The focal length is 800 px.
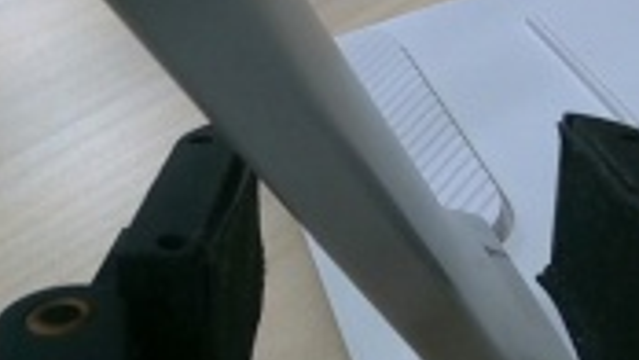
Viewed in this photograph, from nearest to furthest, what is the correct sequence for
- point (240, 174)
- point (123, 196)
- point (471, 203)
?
point (240, 174), point (471, 203), point (123, 196)

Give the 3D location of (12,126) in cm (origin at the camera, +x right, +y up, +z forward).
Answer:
(-11.2, 2.0, 29.4)

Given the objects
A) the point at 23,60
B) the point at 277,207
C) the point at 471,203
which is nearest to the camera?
the point at 471,203

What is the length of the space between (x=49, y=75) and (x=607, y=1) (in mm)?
207

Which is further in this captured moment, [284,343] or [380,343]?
[284,343]

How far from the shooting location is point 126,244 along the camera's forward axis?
0.244 ft

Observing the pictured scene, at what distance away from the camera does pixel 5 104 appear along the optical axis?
12.06 inches

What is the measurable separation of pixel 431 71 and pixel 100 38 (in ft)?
0.510

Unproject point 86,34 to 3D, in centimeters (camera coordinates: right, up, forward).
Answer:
(-9.5, 6.0, 32.6)

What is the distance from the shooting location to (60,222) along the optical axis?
9.81 inches

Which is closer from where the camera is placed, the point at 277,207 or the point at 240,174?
the point at 240,174

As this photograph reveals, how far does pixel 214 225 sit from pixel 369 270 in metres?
0.015

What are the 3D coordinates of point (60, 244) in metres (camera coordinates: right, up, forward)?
(-0.077, -0.019, 0.242)

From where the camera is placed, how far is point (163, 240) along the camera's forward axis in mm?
75

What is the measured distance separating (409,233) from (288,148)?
16mm

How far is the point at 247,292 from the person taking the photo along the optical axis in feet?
0.292

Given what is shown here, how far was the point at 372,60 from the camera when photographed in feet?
0.762

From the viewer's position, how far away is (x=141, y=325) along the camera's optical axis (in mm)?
74

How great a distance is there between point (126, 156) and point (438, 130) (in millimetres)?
109

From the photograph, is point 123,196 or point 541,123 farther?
point 123,196

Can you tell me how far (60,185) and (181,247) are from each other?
0.201 meters

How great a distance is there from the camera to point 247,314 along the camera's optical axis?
89 mm

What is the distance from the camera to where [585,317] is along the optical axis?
92mm
